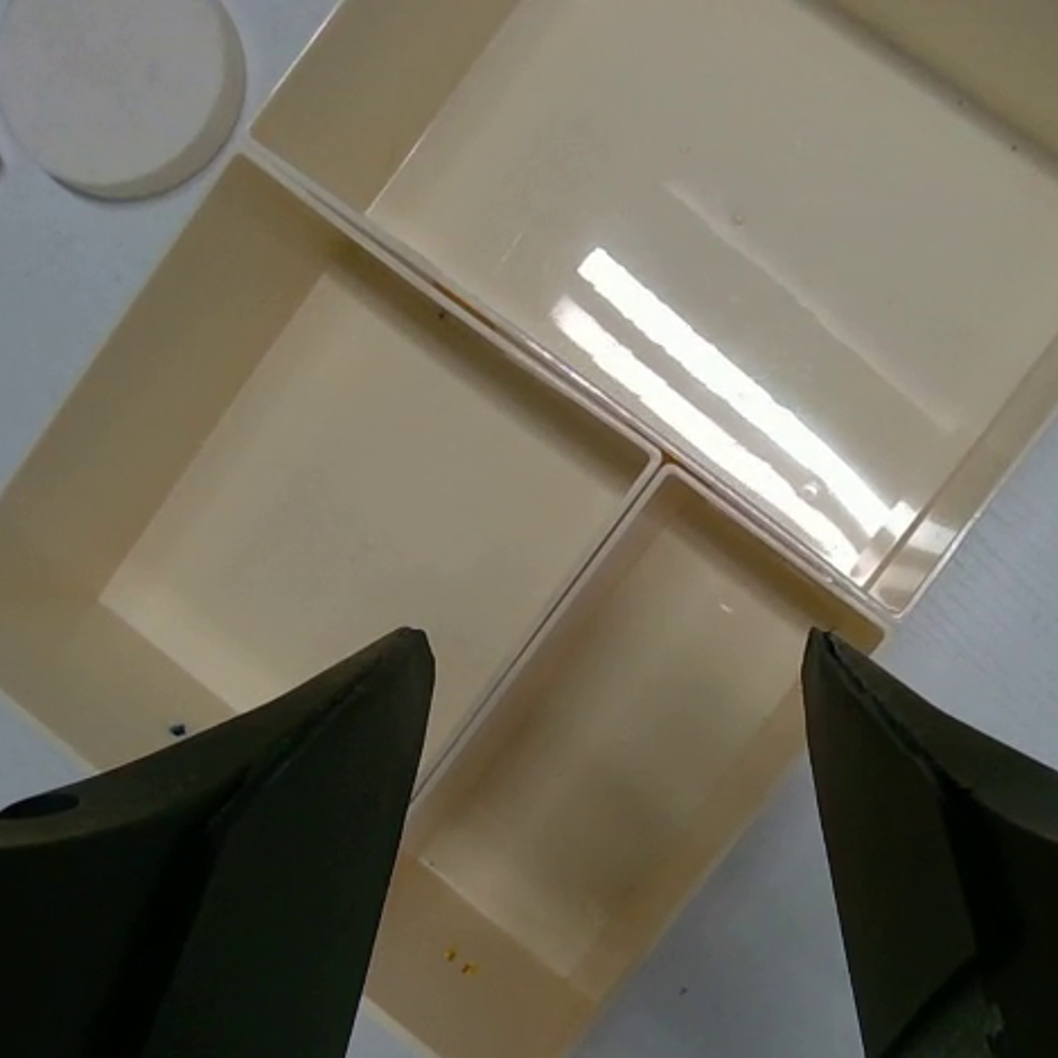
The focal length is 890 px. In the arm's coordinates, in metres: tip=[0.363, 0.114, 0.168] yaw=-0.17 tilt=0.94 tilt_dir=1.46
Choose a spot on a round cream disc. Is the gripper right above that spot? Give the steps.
Round cream disc: pixel (122, 91)
Going straight down, the gripper lands at: (669, 626)
Gap right in the image ~ -0.198 m
Gap up in the image ~ 0.189 m
Image right, in the arm's axes = (cos(yaw), sin(yaw)) = (cos(-0.17), sin(-0.17)) = (0.986, -0.169)
Image up, in the arm's axes = (-sin(yaw), cos(yaw)) = (0.169, 0.986)
Move = gap right * image right + gap up * image up = -0.198 * (0.986, -0.169) + 0.189 * (0.169, 0.986) = (-0.163, 0.220) m
Goal = tip + move = (0.363, 0.114) + (-0.163, 0.220) = (0.200, 0.334) m
Distance to move = sqrt((-0.163)**2 + 0.220**2) = 0.274 m
Lined up (within 0.02 m)? 0.274 >= 0.02, so no
